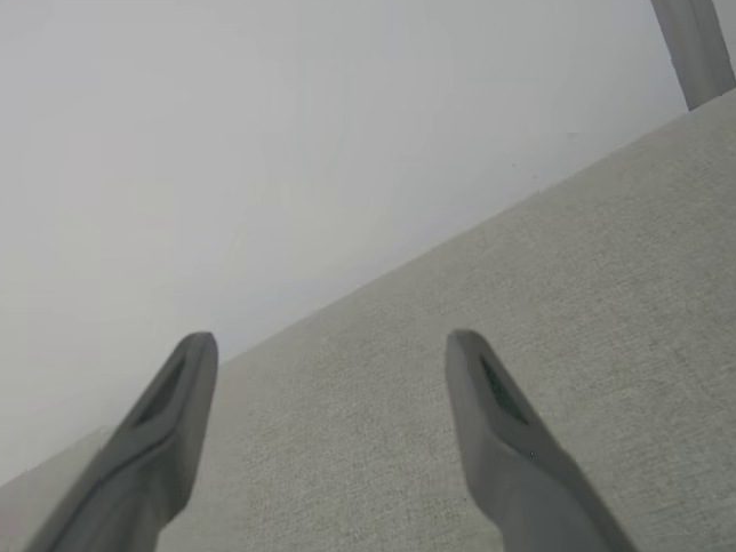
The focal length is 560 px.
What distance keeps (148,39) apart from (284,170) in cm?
17.3

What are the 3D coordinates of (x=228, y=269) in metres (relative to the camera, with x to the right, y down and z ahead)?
(-0.150, -0.008, 0.593)

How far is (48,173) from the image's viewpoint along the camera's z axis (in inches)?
20.53

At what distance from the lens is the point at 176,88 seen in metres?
0.502

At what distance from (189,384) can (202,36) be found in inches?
18.75

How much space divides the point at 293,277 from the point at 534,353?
13.73 inches

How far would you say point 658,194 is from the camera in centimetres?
34.6

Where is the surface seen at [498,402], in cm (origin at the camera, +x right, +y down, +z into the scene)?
(2.0, 2.0, 9.2)

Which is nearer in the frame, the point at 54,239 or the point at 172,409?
the point at 172,409

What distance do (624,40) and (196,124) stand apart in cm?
40.6

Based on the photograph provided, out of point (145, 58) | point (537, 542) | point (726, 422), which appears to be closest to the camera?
point (537, 542)

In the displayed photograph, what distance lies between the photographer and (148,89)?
0.499 m

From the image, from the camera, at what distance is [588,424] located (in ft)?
0.837

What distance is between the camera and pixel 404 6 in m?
0.492

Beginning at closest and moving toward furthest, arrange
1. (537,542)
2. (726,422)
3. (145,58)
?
(537,542) < (726,422) < (145,58)

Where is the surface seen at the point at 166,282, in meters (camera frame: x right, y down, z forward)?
(-0.218, 0.007, 0.591)

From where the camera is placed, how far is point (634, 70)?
53.4 centimetres

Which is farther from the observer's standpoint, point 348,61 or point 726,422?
point 348,61

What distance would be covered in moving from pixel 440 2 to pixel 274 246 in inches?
11.15

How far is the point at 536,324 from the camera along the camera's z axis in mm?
318

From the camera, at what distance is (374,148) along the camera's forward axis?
0.552 m

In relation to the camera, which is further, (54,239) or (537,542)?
(54,239)

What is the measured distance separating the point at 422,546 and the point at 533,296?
0.510 ft
